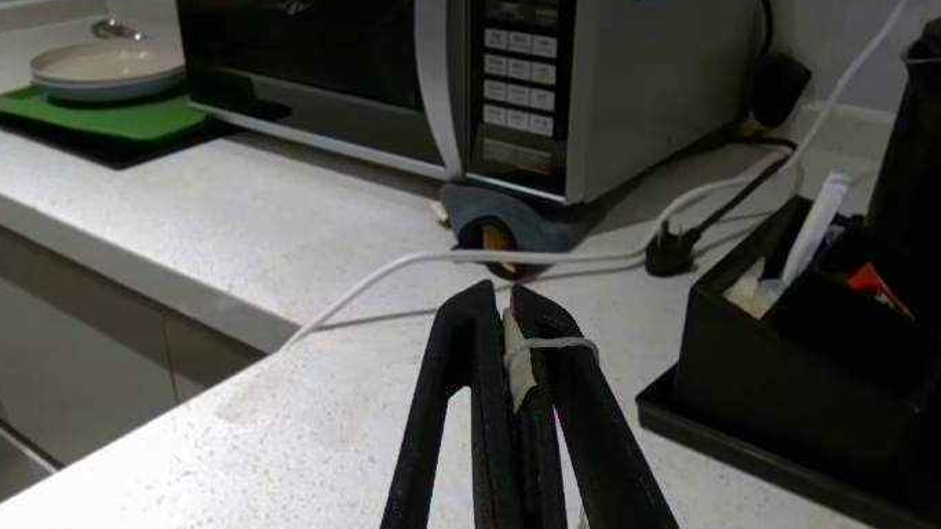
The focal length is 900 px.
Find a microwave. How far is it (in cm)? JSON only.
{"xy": [470, 15], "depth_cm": 68.0}
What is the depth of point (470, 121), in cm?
72.1
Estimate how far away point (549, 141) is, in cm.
68.6
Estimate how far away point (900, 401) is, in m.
0.416
